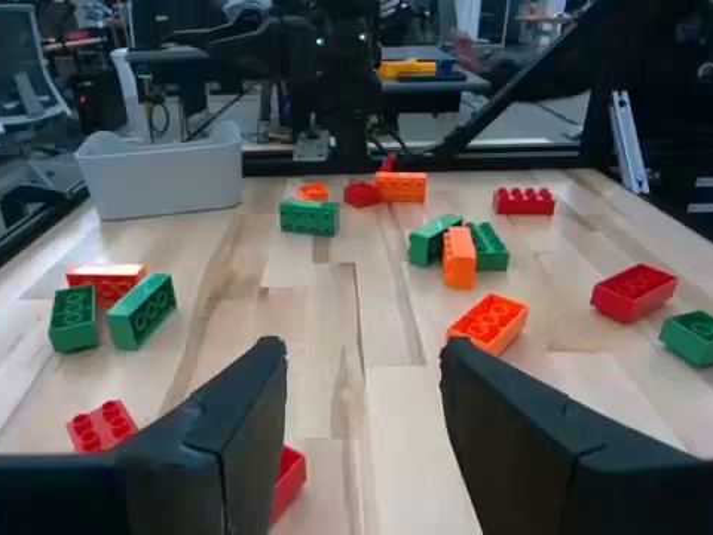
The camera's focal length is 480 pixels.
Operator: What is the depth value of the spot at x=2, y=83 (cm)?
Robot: 277.4 cm
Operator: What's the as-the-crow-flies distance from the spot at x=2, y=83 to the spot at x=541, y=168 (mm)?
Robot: 3329 mm
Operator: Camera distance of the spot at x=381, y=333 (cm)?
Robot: 37.1 cm
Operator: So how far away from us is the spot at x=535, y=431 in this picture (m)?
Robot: 0.067 m
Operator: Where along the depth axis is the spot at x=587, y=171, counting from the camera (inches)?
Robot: 28.3 in
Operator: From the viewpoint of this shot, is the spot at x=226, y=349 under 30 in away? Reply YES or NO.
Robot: YES
